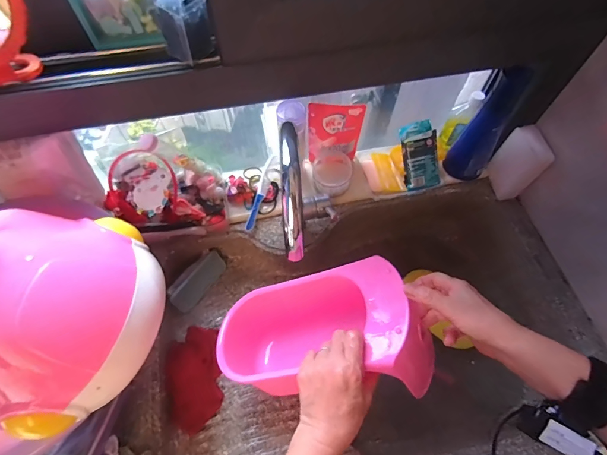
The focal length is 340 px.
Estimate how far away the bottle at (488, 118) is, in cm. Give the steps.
Edges: (525, 66), (455, 178)
Actual span: about 26.1 cm
Span in pixels = sqrt((525 - 455)^2 + (178 - 66)^2) = 132 px
Distance = focal length * actual span / span in pixels = 340 * 26.1 / 132 = 67.2 cm
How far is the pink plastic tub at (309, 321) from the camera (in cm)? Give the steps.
Edges: (216, 343), (433, 344)
Actual span: about 32.3 cm
Span in pixels = sqrt((433 - 216)^2 + (344 - 343)^2) = 217 px
Distance = focal length * actual span / span in pixels = 340 * 32.3 / 217 = 50.6 cm
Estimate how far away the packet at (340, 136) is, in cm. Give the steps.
Edges: (312, 102), (312, 162)
Actual span: about 12.6 cm
Span in pixels = 162 - 102 = 60 px
Distance = focal length * actual span / span in pixels = 340 * 12.6 / 60 = 71.4 cm
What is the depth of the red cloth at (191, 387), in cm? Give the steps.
Edges: (189, 327), (198, 432)
Actual span: about 19.7 cm
Span in pixels = sqrt((198 - 189)^2 + (432 - 327)^2) = 105 px
Distance = focal length * actual span / span in pixels = 340 * 19.7 / 105 = 63.8 cm
